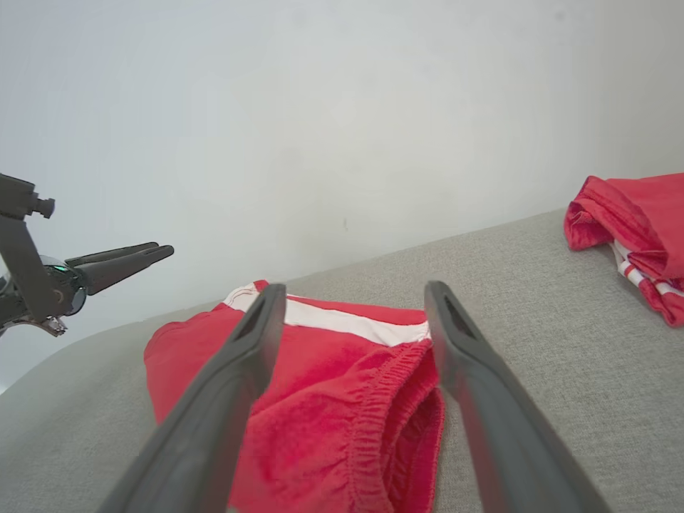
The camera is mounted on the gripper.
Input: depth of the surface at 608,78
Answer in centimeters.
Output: 48.0 centimeters
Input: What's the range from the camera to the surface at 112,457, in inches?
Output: 10.8 inches
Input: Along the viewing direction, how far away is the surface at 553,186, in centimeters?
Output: 55.1 centimeters
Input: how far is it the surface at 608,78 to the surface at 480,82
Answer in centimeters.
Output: 18.1 centimeters
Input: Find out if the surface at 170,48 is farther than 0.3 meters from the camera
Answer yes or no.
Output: yes
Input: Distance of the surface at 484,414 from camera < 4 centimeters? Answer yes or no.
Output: no
